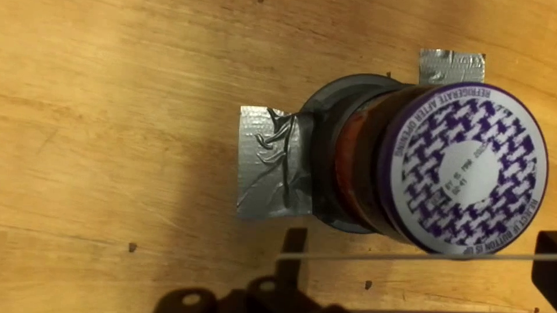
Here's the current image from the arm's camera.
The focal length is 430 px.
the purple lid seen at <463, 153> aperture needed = 6 centimeters.
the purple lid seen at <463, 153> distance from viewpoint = 14 centimeters.
